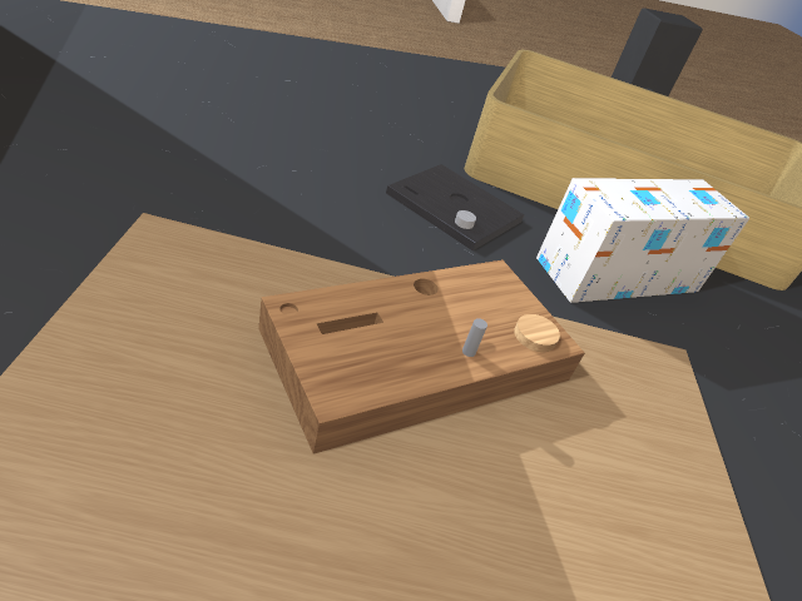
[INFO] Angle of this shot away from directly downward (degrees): 50
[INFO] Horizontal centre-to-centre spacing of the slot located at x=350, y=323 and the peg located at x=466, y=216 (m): 0.215
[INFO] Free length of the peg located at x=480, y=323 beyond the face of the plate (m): 0.027
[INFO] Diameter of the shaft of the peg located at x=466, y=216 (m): 0.019
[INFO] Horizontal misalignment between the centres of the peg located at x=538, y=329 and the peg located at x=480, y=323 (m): 0.059
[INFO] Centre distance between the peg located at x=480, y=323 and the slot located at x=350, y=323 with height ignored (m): 0.083
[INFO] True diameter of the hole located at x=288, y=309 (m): 0.012
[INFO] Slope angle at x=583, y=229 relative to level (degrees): 90
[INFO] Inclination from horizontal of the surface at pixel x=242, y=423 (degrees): 0
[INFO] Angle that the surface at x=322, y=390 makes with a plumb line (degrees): 90
